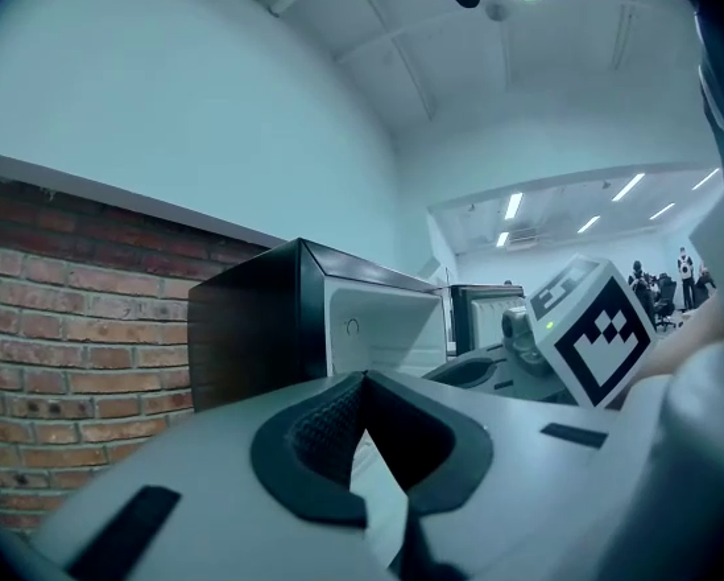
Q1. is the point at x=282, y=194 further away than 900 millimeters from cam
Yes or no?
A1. no

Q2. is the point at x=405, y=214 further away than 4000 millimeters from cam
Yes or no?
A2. no

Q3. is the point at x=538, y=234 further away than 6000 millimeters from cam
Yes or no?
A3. no

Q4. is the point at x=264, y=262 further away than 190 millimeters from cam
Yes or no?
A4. no

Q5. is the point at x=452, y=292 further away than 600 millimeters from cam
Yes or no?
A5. no

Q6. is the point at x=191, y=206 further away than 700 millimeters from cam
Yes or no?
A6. no

